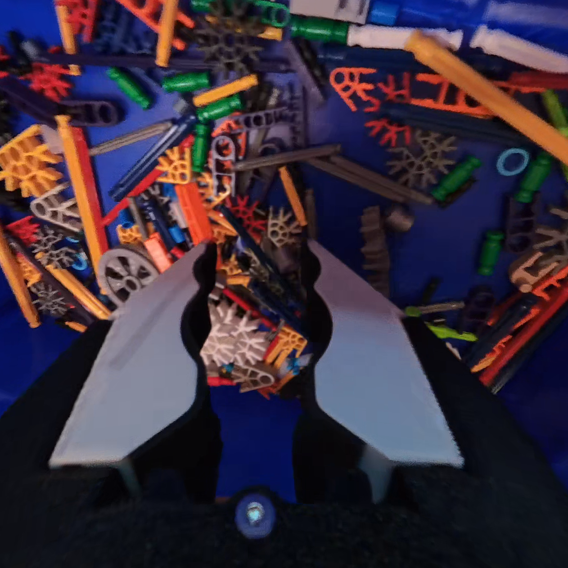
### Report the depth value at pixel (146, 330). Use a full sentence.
Pixel (146, 330) is at a depth of 8.8 cm.

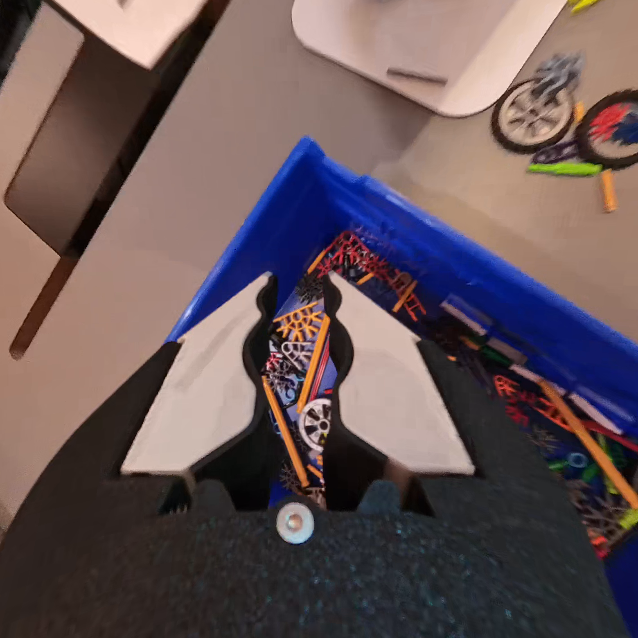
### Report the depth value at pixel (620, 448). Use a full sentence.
Pixel (620, 448) is at a depth of 21.3 cm.

